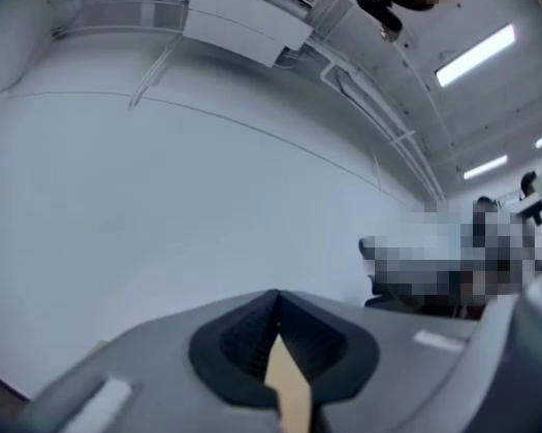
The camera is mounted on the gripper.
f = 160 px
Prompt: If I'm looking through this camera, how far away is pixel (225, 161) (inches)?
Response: Around 31.9 inches

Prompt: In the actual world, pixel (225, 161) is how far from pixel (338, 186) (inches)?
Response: Around 36.3 inches

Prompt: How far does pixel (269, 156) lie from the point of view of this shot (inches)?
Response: Around 38.1 inches

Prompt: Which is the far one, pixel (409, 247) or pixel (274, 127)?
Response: Pixel (409, 247)

